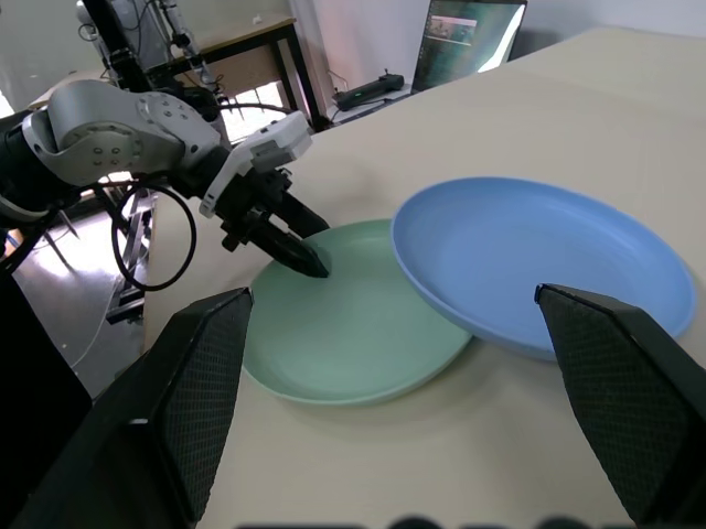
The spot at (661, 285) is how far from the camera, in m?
0.266 metres
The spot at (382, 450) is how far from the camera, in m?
0.243 metres
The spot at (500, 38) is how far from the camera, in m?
0.821 metres
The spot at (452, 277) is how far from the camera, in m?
0.299 metres
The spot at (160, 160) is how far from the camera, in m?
0.329 metres
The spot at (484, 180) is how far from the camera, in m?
0.351 metres
